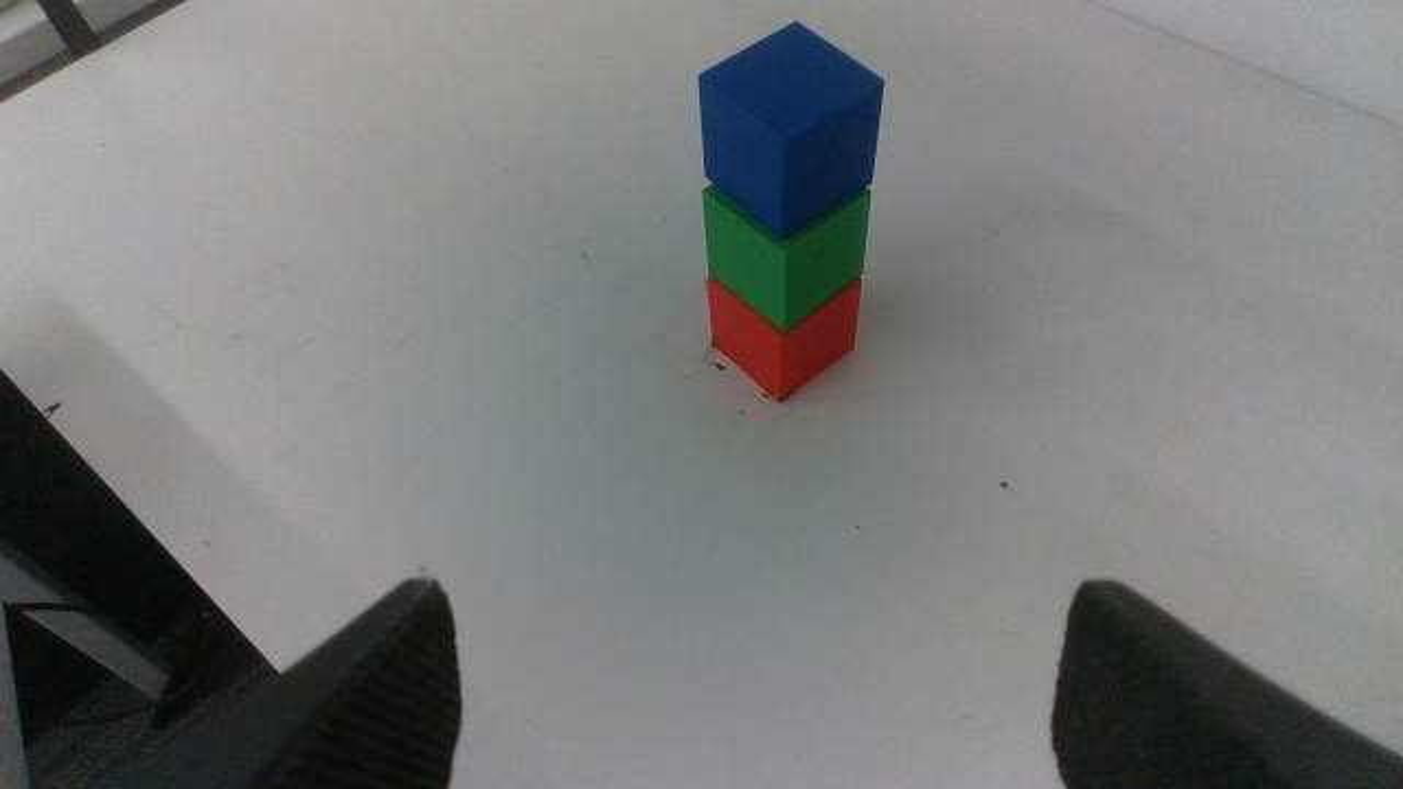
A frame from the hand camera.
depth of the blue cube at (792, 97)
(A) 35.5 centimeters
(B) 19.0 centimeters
(A) 35.5 centimeters
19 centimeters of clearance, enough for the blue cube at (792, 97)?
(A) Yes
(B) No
(A) Yes
